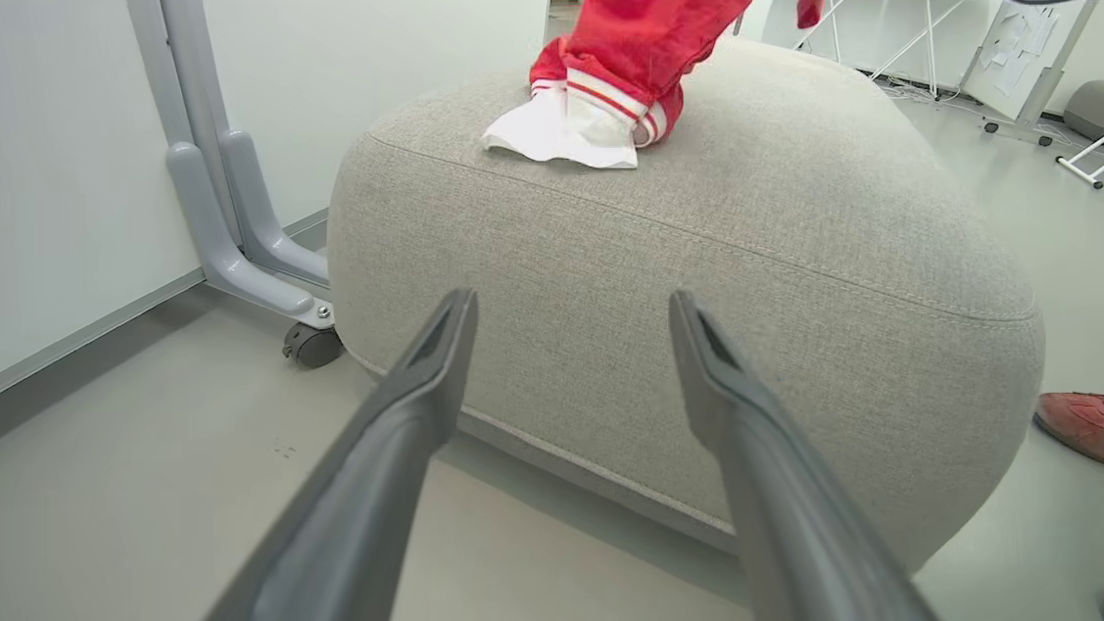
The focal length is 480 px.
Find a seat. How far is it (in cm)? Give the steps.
Pixel: (716, 236)
Edges: (372, 127), (1028, 416)
Size in pixels = √((1028 − 372)² + (416 − 127)²) = 717 px
Physical size ≈ 49.5 cm
Distance from the camera = focal length × physical size ÷ size in pixels = 480 × 49.5 ÷ 717 = 33.1 cm
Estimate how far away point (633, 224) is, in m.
0.313
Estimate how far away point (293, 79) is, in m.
0.639
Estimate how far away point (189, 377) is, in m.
0.547
